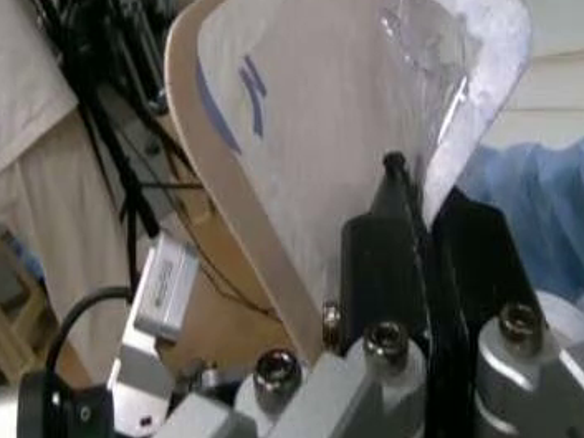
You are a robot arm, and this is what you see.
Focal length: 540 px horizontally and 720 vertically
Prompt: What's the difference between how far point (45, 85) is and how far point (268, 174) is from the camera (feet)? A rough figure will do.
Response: 4 ft

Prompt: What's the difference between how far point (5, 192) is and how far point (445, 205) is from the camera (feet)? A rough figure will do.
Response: 4 ft

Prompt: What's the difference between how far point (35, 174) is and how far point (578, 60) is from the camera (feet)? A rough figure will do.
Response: 3 ft

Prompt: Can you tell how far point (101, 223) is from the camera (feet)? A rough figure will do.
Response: 5 ft

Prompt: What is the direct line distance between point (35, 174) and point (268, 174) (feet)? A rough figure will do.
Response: 4 ft

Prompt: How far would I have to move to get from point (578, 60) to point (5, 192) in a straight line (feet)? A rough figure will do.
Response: 4 ft

